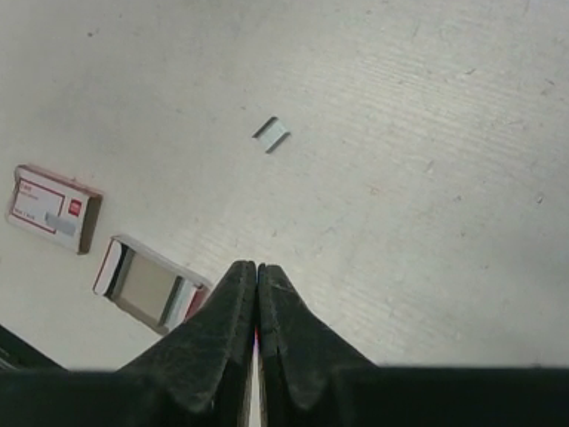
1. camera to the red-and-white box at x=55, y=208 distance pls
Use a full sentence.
The depth of the red-and-white box at x=55, y=208 is 0.373 m.
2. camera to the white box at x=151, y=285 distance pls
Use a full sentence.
The depth of the white box at x=151, y=285 is 0.360 m.
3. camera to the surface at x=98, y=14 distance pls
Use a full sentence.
The depth of the surface at x=98, y=14 is 0.371 m.
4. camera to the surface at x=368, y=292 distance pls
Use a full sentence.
The depth of the surface at x=368, y=292 is 0.315 m.
